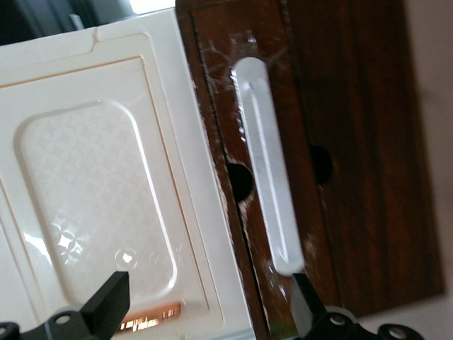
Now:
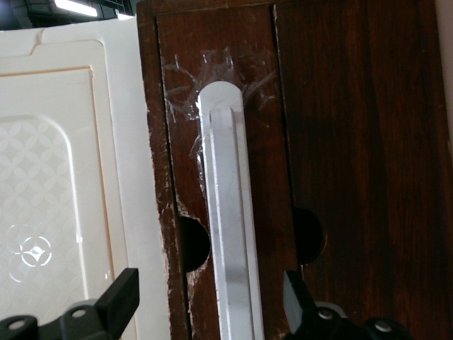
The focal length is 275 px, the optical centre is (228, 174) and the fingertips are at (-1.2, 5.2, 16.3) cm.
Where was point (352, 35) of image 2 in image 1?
[342, 10]
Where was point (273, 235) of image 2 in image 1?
[298, 168]
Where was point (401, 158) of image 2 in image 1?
[385, 101]
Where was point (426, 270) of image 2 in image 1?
[406, 179]
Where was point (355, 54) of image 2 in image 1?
[346, 25]
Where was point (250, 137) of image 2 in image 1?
[274, 97]
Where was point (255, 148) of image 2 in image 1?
[278, 106]
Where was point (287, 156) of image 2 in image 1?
[302, 109]
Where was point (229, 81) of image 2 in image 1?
[254, 56]
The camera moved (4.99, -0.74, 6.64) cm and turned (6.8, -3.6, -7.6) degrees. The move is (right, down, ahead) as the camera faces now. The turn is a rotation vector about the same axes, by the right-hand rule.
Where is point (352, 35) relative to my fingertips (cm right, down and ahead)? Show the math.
In image 1: (342, 10)
Lens distortion: small
With the camera's turn undone = (342, 10) rotated by (-6.8, 3.6, 7.6) degrees = (374, 64)
Disparity in y = 64 - 35 = 29 px
Pixels from centre = 64 - 174 = -110 px
Depth = (focal length * move down - pixels from centre * move ahead) / disparity = (275 * (-0.74) - (-110) * 6.64) / 29 = (-203.5 - (-730.4)) / 29 = 526.9 / 29 = 18.2 cm
Right of the camera = (x - centre x) * depth / focal length = (352 - 228) * 18.2 / 275 = 8.2 cm
Down from the camera = (y - centre y) * depth / focal length = (35 - 174) * 18.2 / 275 = -9.2 cm
From the fingertips = (right, down, depth) - fingertips = (8.2, -9.2, 18.2) - (-1.2, 5.2, 16.3) = (9.4, -14.4, 1.9) cm
Between the fingers? no
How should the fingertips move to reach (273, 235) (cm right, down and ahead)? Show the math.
In image 1: (298, 168)
Lens distortion: small
With the camera's turn undone = (298, 168) rotated by (-6.8, 3.6, 7.6) degrees = (315, 212)
Disparity in x = 315 - 273 = 42 px
Pixels from centre = 315 - 228 = 87 px
Depth = (focal length * move right - pixels from centre * move ahead) / disparity = (275 * 4.99 - 87 * 6.64) / 42 = (1372.25 - 577.68) / 42 = 794.57 / 42 = 18.9 cm
Right of the camera = (x - centre x) * depth / focal length = (273 - 228) * 18.9 / 275 = 3.1 cm
Down from the camera = (y - centre y) * depth / focal length = (235 - 174) * 18.9 / 275 = 4.2 cm
From the fingertips = (right, down, depth) - fingertips = (3.1, 4.2, 18.9) - (-1.2, 5.2, 16.3) = (4.3, -1.0, 2.6) cm
Between the fingers? no
